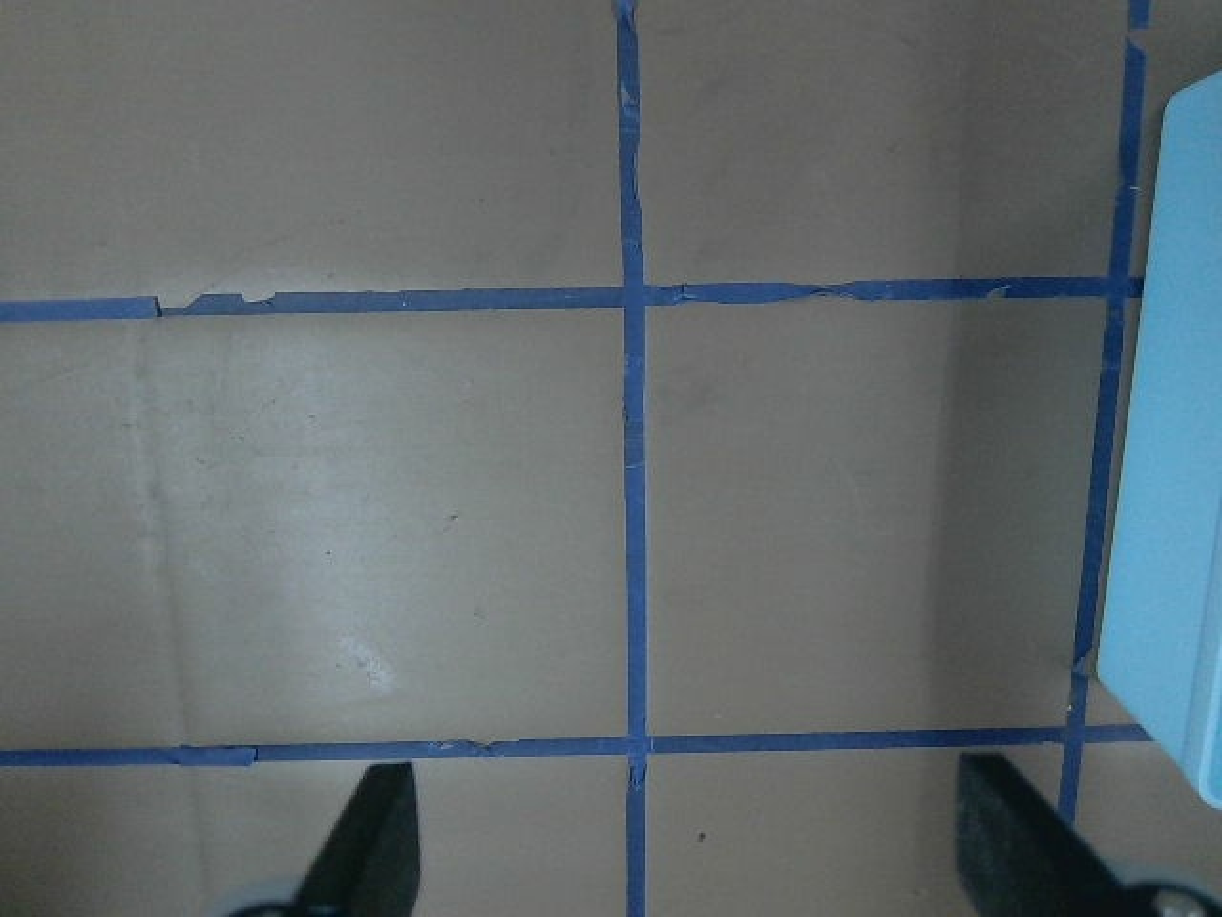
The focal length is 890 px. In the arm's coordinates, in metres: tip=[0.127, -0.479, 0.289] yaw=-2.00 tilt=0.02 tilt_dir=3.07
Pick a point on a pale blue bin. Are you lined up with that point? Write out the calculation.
Pale blue bin: at (1159, 654)
Going straight down, the gripper lands at: (634, 495)
Offset right in the picture ≈ 0.244 m
Offset up in the picture ≈ -0.073 m
Picture right, in the arm's axes = (cos(yaw), sin(yaw)) = (cos(-2.00), sin(-2.00)) = (-0.416, -0.909)
Picture up, in the arm's axes = (-sin(yaw), cos(yaw)) = (0.909, -0.416)
Move = offset right × picture right + offset up × picture up = 0.244 × (-0.416, -0.909) + (-0.073) × (0.909, -0.416) = (-0.168, -0.191) m
New position = tip + move = (0.127, -0.479) + (-0.168, -0.191) = (-0.041, -0.670) m
Length of the move = √((-0.168)² + (-0.191)²) = 0.254 m
Lined up (within 0.02 m)? 0.254 ≥ 0.02, so no
